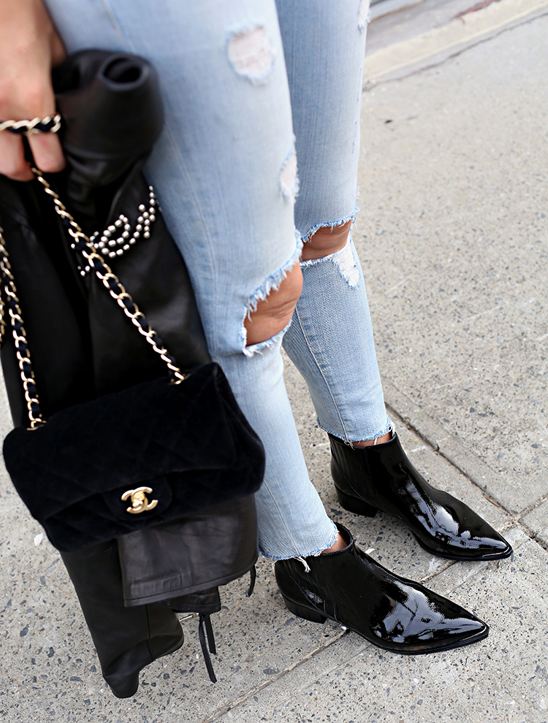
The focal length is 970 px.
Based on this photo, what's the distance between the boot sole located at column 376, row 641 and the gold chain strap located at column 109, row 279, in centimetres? approx. 51.7 cm
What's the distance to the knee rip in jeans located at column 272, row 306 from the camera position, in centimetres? approx. 88.8 cm
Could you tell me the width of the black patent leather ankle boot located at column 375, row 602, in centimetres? approx. 7.8 cm
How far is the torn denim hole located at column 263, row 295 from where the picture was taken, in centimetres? approx. 86.1 cm
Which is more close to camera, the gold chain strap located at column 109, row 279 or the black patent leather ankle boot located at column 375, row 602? the gold chain strap
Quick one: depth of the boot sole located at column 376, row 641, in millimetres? approx. 1058 mm
